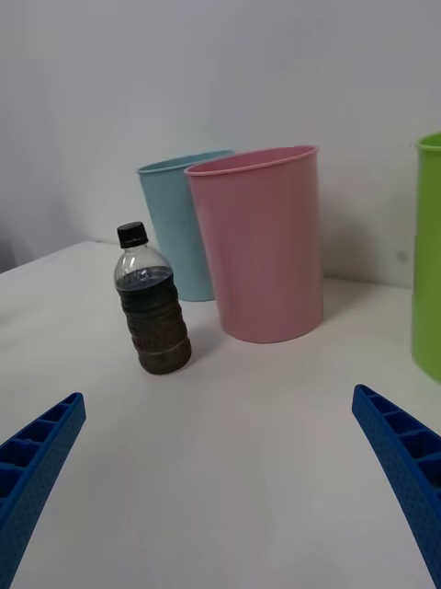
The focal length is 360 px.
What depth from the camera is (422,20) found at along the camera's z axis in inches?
15.61

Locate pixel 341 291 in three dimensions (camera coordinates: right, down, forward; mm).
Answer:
(194, -9, 562)

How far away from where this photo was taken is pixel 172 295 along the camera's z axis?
41.9 centimetres

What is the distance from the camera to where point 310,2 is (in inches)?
18.05

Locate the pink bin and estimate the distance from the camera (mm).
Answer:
(261, 245), 410 mm

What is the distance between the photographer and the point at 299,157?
376 mm

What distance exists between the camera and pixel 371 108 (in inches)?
18.31

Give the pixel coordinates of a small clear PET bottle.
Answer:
(152, 302)

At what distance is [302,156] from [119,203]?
66.9 cm

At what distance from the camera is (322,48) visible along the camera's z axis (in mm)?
472

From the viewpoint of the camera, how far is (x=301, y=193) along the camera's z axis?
0.395 m

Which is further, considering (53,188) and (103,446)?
(53,188)

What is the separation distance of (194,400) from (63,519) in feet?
0.526

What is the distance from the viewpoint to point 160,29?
0.625m

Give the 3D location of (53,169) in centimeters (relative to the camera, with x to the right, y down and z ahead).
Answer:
(-50.0, -39.1, 109.9)

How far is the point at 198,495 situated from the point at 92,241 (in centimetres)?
98.0

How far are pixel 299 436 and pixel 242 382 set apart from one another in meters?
0.099

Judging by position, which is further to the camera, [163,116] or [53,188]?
[53,188]

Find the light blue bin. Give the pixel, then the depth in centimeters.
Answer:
(183, 222), 55.3 centimeters

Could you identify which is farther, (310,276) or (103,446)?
(310,276)
